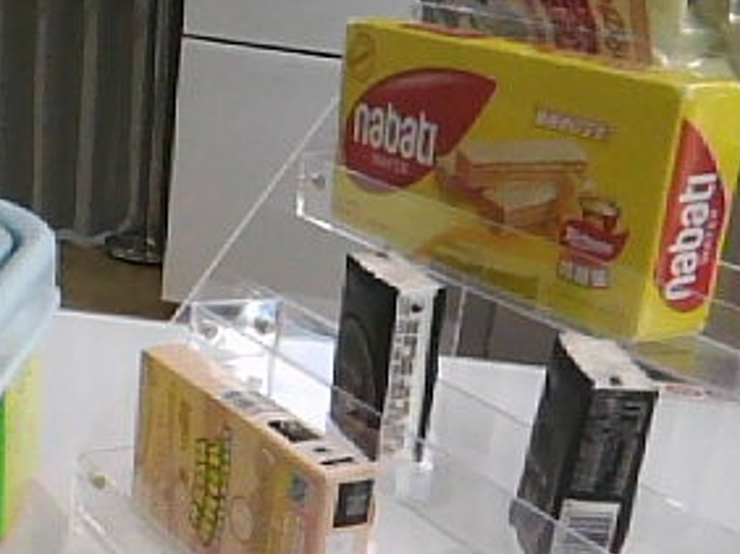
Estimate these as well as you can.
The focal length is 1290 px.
Can you estimate how wide the yellow nabati box located at column 565, row 179 actually is in centimetres?
Answer:
Just about 9.2 cm.
